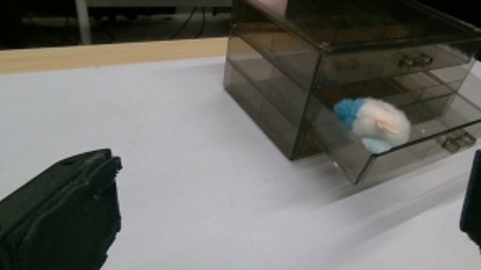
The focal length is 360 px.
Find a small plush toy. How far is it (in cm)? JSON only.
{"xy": [375, 121], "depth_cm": 24.7}
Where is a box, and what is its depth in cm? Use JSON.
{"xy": [328, 48], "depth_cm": 25.6}
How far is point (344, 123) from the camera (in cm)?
25.9
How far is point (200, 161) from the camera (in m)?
0.30
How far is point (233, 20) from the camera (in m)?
0.34
